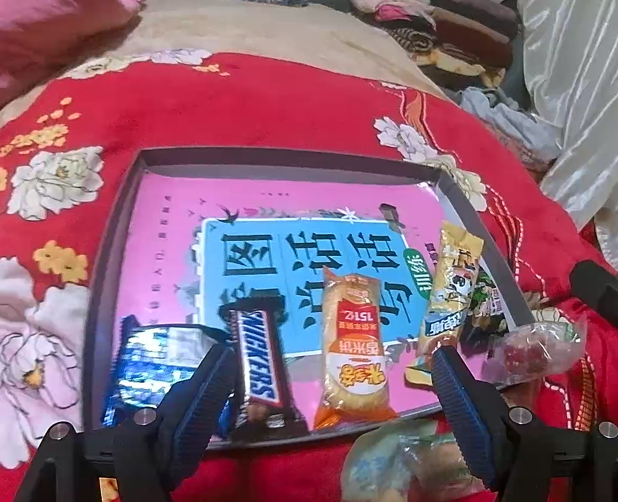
Q1. I'm trying to figure out how much farther back the grey tray at <289, 159> is than the spot at <326, 314>. Any idea?
A1. around 9.9cm

Q2. How far does the camera sit from the blue packet at <151, 369>?
A2. around 14.4cm

Q3. distance the orange cracker pack at <354, 355> and the red sweet at <539, 351>
A3. around 11.4cm

Q4. Give an estimate of the distance between the blue packet at <151, 369> and the dark green pack at <489, 308>.
A4. around 21.8cm

Q5. Is it the spot at <347, 432> or the dark green pack at <489, 308> that's closer to the camera?
A5. the spot at <347, 432>

Q6. Of the two, the yellow pack at <451, 292> and the red sweet at <539, 351>, which one is farther back?
A6. the yellow pack

Q7. Work out how far the spot at <297, 225> is from the camera's viewpoint.
A7. around 26.0cm

